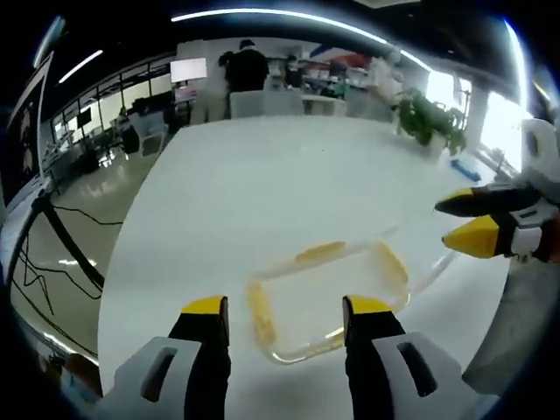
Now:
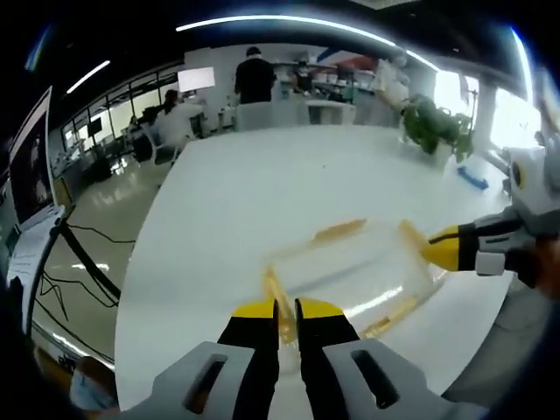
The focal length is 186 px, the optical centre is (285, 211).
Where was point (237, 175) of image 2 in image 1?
[231, 157]
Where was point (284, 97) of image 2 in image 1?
[275, 90]
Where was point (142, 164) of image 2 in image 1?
[130, 156]
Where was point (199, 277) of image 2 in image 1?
[192, 258]
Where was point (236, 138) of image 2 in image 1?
[228, 125]
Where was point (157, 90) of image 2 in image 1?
[148, 82]
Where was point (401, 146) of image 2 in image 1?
[394, 138]
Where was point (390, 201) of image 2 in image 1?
[390, 185]
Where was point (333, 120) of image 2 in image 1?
[325, 113]
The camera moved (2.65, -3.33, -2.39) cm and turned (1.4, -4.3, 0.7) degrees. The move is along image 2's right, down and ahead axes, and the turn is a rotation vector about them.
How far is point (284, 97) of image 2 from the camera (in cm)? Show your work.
In image 1: (275, 90)
Lens distortion: too large to triangulate
Estimated depth ≈ 376.4 cm
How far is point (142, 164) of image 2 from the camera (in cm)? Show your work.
In image 1: (130, 156)
Lens distortion: too large to triangulate
Estimated depth ≈ 318.6 cm
